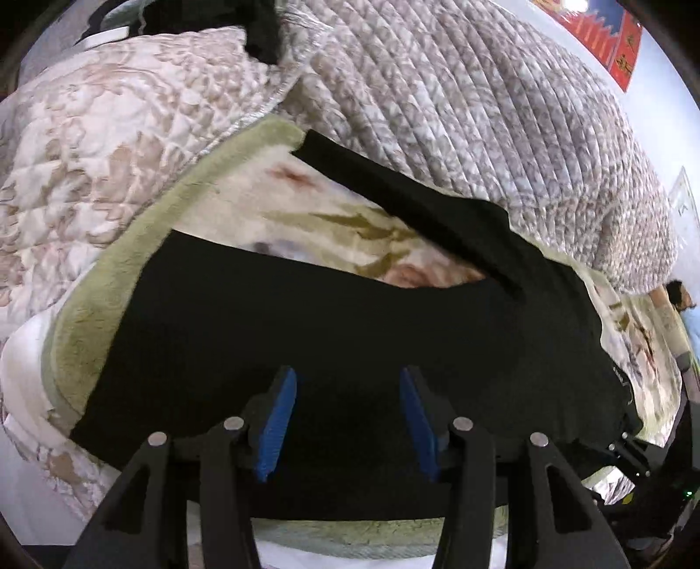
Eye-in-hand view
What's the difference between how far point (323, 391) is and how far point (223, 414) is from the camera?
1.0 inches
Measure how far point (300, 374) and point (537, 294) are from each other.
12.3 inches
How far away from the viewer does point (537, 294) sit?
11.3 inches
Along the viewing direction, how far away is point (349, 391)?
5.7 inches
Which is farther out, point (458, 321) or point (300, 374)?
point (458, 321)
